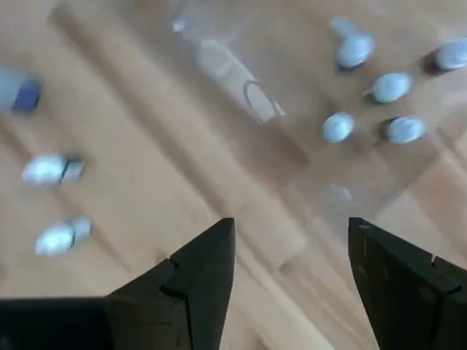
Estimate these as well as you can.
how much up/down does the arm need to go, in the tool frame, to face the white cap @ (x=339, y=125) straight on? Up by 0.014 meters
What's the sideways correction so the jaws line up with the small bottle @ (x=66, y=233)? Left by 0.165 meters
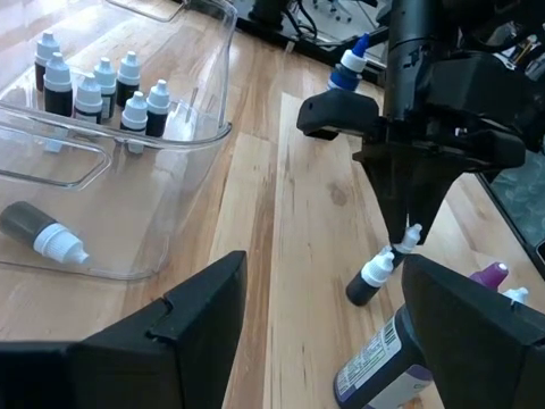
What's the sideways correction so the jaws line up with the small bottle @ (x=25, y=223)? Left by 0.155 meters
